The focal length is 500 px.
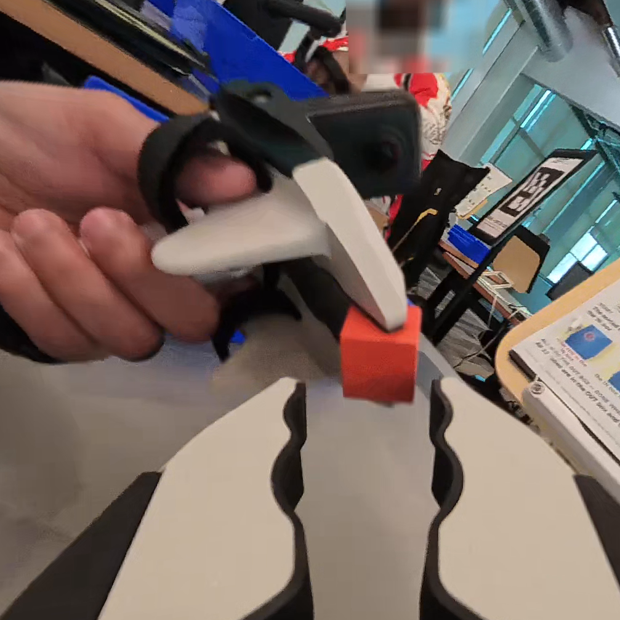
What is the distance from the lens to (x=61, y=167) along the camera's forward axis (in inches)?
7.97

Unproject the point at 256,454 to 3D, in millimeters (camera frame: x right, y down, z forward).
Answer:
(-10, 29, 95)

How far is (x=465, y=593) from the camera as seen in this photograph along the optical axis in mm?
61

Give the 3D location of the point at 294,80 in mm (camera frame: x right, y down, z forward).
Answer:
(-12, -351, 926)

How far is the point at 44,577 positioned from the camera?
7.0 cm

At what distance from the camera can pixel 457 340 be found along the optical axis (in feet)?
13.58

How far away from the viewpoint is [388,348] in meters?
0.13

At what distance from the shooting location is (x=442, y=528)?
0.240 ft

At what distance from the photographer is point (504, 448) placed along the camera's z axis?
0.300ft

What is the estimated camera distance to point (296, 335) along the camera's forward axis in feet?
0.62

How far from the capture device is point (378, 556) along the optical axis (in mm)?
318

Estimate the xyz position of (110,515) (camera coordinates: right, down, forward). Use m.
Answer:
(-0.033, 0.035, 0.082)
